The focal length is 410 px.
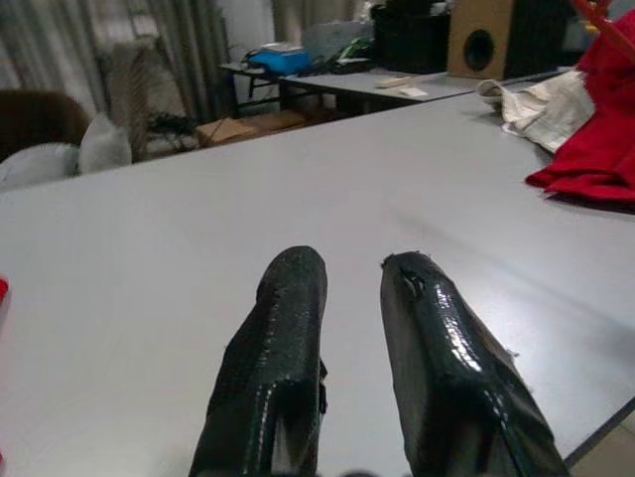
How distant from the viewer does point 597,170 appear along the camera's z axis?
17.92 inches

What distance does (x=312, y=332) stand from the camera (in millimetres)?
66

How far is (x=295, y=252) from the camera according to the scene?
9.0 cm

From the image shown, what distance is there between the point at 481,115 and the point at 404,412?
80.4 cm

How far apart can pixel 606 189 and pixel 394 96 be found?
63.3 cm

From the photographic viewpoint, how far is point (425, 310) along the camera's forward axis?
6.9 centimetres

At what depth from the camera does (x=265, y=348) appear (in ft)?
0.203

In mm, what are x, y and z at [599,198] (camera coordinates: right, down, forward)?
(292, -43, 416)

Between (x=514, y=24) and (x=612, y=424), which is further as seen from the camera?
(x=514, y=24)

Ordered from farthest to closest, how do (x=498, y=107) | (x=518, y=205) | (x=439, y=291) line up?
1. (x=498, y=107)
2. (x=518, y=205)
3. (x=439, y=291)

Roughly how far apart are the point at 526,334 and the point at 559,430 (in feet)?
0.240

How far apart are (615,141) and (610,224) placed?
5.72 inches

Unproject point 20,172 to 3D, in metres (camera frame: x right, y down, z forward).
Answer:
(-0.817, -0.182, 1.075)

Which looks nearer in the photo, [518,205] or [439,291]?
[439,291]

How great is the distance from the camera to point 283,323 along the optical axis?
0.216 feet

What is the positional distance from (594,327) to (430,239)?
0.156 metres

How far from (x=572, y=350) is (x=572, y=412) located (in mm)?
51

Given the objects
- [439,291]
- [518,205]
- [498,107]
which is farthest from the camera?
[498,107]

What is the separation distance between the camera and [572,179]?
46.1cm

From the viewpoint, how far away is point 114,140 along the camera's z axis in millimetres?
1171

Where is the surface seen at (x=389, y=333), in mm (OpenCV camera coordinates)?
(15, 21, 89)

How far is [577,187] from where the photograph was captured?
0.441 m
